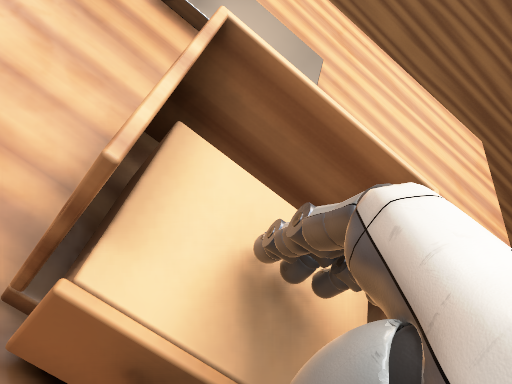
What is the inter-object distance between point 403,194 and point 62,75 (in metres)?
0.281

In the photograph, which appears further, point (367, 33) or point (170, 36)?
point (367, 33)

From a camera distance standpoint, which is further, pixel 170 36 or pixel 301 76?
pixel 170 36

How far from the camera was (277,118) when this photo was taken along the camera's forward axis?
30.1 cm

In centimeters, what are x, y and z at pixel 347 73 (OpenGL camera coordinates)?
(12.7, 16.4, -67.0)

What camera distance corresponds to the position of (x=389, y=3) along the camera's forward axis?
1.752 m

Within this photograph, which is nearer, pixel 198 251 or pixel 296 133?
pixel 198 251

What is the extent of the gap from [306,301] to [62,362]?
0.114 m

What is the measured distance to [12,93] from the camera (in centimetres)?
30.0

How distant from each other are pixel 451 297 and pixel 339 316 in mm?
167

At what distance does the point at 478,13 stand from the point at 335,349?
6.244 ft

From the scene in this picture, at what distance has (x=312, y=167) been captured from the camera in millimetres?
319

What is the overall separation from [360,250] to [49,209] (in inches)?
8.08

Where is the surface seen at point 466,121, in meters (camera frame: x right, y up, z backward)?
(0.856, 0.287, -1.969)

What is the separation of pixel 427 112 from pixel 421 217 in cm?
73.5

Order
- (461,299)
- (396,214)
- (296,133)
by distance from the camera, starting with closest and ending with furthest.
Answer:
1. (461,299)
2. (396,214)
3. (296,133)

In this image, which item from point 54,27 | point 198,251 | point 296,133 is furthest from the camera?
point 54,27

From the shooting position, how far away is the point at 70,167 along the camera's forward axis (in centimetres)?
29.6

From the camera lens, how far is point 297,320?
0.230 m

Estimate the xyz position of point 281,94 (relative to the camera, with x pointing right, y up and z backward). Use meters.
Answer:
(0.015, 0.058, -0.290)

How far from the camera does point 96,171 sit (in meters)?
0.163

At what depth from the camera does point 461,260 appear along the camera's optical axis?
9.7 centimetres

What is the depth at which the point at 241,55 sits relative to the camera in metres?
0.280
